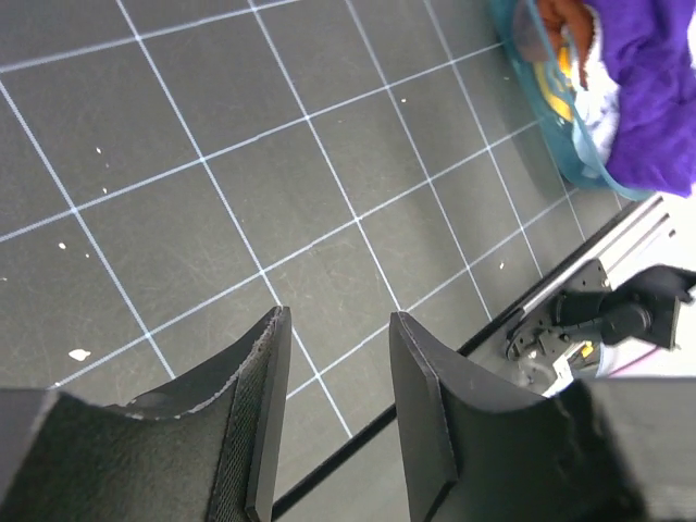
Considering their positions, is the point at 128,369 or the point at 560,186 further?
the point at 560,186

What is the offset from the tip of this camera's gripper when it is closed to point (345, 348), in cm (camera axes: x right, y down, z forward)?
(0.0, 6.3, 26.1)

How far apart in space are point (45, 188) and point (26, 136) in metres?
0.039

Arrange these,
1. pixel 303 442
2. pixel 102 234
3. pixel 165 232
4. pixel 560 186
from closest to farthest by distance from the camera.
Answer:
1. pixel 102 234
2. pixel 165 232
3. pixel 303 442
4. pixel 560 186

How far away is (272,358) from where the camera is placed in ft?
0.355

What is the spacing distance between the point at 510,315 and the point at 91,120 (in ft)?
1.534

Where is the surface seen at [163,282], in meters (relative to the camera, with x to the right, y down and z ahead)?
(-0.148, 0.015, 0.340)

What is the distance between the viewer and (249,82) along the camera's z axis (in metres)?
0.384

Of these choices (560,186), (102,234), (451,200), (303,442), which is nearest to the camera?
(102,234)

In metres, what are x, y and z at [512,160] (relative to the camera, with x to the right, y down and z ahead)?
(0.205, -0.129, 0.533)

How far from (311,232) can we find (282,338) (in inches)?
11.14

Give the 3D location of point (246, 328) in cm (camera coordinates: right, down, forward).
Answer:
(-8.8, 5.6, 36.7)

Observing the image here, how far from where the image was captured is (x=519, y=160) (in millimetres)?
539

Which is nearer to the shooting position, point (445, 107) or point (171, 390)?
point (171, 390)

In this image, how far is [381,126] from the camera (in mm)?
446

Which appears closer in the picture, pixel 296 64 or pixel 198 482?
pixel 198 482

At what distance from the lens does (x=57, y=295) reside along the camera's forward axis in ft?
1.005

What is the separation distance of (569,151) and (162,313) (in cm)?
54.7

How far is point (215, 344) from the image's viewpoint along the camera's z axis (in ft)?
1.165

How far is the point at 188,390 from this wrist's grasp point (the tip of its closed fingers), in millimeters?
79

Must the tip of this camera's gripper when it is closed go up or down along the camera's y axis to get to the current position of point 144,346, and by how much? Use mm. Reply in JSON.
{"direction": "down", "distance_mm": 46}

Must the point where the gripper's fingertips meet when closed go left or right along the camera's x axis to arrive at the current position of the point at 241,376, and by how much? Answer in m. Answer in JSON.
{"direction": "left", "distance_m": 0.018}

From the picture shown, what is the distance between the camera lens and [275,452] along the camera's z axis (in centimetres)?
11.5

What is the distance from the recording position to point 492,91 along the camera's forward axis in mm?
525

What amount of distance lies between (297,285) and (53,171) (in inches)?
8.18

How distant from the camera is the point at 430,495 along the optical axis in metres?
0.081

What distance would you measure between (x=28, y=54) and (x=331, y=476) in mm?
420
